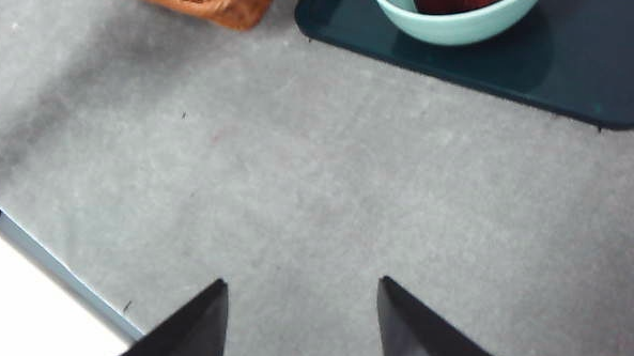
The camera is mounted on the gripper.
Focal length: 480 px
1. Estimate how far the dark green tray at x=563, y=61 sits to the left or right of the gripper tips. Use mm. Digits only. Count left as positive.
-165
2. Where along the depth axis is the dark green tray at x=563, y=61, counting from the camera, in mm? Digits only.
305
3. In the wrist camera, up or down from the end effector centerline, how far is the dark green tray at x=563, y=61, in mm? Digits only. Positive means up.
+30
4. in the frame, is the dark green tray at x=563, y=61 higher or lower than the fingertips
higher
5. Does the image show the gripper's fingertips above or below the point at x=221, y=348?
above
